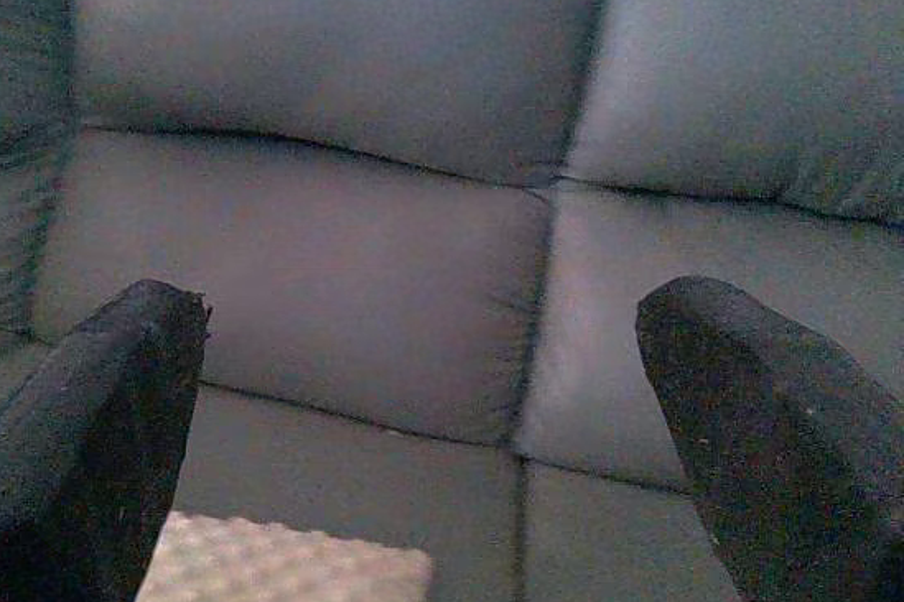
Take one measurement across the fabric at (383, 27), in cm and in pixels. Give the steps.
Physical size ~ 50.2 cm
Edges: (78, 27), (590, 27)
Size in the image = 590 - 78 = 512 px
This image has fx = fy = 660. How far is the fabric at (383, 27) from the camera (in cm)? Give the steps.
Distance from the camera = focal length * physical size / size in the image = 660 * 50.2 / 512 = 64.7 cm
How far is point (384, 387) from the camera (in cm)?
65.4
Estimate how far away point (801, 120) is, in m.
0.572
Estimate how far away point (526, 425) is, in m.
0.652
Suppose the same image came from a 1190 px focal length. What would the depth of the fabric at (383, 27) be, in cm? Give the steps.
Distance from the camera = focal length * physical size / size in the image = 1190 * 50.2 / 512 = 116.7 cm
